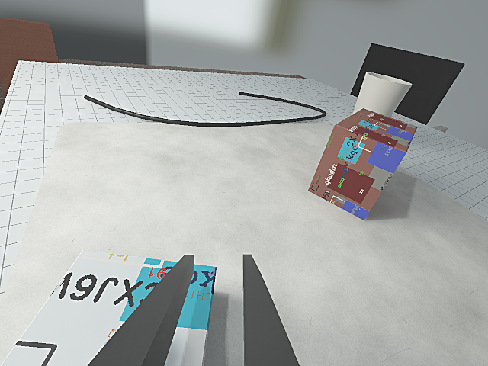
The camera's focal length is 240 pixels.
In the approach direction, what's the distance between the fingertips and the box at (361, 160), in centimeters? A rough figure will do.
11 centimeters
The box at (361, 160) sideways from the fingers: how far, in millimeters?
right by 115 millimeters
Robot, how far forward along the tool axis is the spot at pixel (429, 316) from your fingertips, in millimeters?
39 millimeters
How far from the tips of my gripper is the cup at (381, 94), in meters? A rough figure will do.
0.36 meters
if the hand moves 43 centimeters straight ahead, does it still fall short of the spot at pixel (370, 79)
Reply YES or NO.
NO
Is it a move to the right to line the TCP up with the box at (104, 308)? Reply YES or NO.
NO
